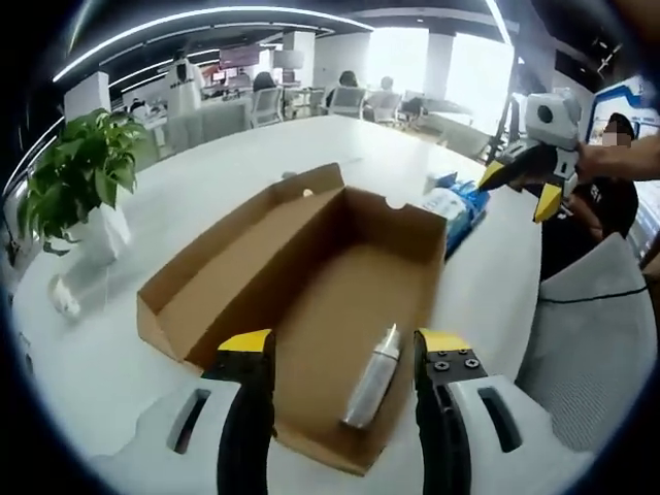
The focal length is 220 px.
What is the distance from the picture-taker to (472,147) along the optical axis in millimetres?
1802

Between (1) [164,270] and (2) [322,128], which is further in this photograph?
(2) [322,128]

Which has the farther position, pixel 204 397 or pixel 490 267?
pixel 490 267

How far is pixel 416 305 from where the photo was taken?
0.261 meters

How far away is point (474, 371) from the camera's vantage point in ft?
0.203

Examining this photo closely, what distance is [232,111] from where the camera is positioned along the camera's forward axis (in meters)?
0.850

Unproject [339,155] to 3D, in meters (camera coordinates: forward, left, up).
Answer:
(0.633, -0.001, 0.257)

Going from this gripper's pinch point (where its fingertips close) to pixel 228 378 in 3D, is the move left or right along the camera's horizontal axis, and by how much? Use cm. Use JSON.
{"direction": "left", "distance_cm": 3.8}

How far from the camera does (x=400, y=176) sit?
1.795 ft

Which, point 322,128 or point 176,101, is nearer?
point 322,128

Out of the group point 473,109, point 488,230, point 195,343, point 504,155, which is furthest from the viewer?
point 473,109

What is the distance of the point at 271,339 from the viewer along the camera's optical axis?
0.342 ft

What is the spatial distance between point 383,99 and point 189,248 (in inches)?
150.21

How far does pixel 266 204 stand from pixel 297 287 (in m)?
0.182

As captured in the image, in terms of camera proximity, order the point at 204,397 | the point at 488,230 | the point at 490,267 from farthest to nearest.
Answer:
the point at 488,230 → the point at 490,267 → the point at 204,397

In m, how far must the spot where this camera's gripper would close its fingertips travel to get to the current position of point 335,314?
0.134

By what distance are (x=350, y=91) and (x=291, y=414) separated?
3.130m

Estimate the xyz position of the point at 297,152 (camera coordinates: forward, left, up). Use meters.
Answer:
(0.641, 0.132, 0.275)

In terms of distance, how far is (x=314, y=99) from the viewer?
331.5cm

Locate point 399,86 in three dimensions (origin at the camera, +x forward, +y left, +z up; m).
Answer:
(4.006, -1.394, 3.549)

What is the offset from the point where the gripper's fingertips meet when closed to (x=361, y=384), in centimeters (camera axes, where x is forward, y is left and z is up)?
(4.5, -2.3, -8.3)

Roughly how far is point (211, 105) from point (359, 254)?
1006mm

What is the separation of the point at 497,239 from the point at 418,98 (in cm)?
463.5

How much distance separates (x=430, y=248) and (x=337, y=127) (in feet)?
2.687

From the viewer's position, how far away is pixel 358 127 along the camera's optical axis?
0.941 m

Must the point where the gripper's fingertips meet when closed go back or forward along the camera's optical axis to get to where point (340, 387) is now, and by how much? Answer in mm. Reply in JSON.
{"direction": "forward", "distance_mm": 63}

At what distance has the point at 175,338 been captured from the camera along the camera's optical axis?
144 millimetres
